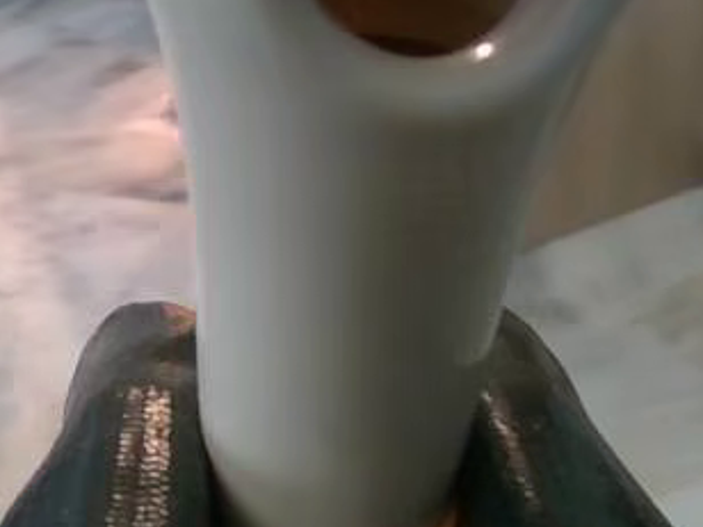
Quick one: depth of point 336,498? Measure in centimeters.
Approx. 6.5 cm.
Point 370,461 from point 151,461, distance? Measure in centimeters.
Approx. 1.5 cm.
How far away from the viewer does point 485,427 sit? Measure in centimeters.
Approx. 6.8 cm.
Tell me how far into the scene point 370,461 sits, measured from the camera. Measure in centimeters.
Approx. 6.4 cm.
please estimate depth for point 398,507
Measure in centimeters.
Approx. 6.7 cm.
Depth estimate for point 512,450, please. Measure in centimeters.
Approx. 6.6 cm.
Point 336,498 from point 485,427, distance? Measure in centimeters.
Approx. 1.2 cm.
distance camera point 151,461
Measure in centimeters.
Approx. 6.2 cm.
